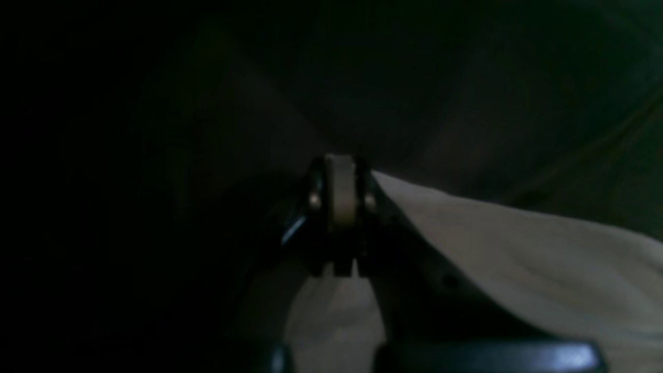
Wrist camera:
I need to know which is nearer the camera, the spot at pixel (628, 151) or the spot at pixel (440, 266).
[A] the spot at pixel (628, 151)
[B] the spot at pixel (440, 266)
B
how far apart the spot at pixel (628, 151) and the spot at pixel (263, 59)
[A] 12 cm
[B] 120 cm
[C] 26 cm
[D] 56 cm
C
Estimate how far the spot at pixel (275, 24) lies from the spot at pixel (267, 60) in the physical scene. [cm] No need to be exact.
2 cm
Give me the depth of the spot at pixel (515, 205).
[A] 18 cm
[B] 37 cm
[C] 26 cm
A
Give an estimate of the distance between the spot at pixel (440, 266) and the spot at pixel (515, 205).
[A] 15 cm
[B] 71 cm
[C] 32 cm
A
Depth of the spot at pixel (275, 24) from the viewer?
[A] 31 cm
[B] 16 cm
B
